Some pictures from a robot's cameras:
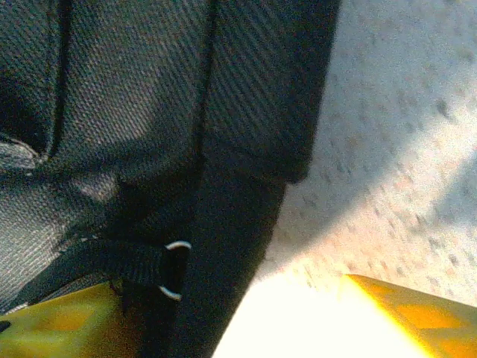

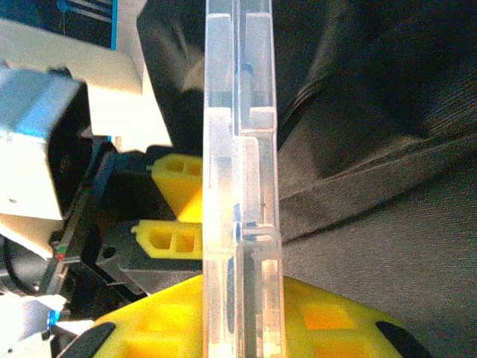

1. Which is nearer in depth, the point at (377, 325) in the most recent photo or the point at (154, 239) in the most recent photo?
the point at (377, 325) in the most recent photo
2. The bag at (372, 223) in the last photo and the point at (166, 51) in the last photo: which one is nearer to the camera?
the bag at (372, 223) in the last photo
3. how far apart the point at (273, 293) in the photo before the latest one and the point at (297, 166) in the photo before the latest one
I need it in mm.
60 millimetres
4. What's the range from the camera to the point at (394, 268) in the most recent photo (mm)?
131 millimetres
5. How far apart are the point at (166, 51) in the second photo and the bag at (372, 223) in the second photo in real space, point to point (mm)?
185 millimetres
